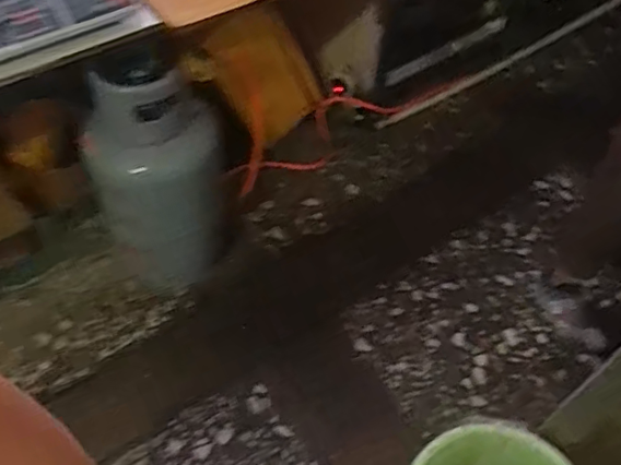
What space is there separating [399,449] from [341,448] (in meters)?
0.13

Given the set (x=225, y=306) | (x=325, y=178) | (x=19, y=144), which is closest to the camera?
(x=19, y=144)

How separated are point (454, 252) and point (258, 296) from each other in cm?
56.2

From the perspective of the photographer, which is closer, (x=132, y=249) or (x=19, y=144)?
(x=19, y=144)

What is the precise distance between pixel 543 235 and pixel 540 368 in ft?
1.36

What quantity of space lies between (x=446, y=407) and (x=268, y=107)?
1016 mm

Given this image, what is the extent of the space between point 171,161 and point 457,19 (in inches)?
44.61

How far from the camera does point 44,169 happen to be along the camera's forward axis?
1503mm

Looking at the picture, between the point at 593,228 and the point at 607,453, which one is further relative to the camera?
the point at 593,228

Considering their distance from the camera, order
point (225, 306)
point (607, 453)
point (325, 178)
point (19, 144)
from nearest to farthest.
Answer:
point (607, 453) → point (19, 144) → point (225, 306) → point (325, 178)

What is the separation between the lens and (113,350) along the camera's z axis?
1.48m

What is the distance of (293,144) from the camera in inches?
71.07

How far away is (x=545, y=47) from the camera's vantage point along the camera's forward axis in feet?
7.63

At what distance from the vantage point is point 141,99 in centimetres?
114.5

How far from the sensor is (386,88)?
6.552ft

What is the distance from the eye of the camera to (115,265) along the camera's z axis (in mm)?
1597

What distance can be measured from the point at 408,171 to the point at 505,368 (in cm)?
66.9

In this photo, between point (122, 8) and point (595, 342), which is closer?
point (122, 8)

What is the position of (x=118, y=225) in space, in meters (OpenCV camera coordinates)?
(-0.504, -0.019, 1.606)

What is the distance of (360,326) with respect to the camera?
1560mm

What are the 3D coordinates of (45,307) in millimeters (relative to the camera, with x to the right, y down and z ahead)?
(-672, 190, 1551)

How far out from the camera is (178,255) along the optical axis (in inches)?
62.72

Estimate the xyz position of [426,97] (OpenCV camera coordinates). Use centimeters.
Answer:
(40.0, -46.4, 209.7)
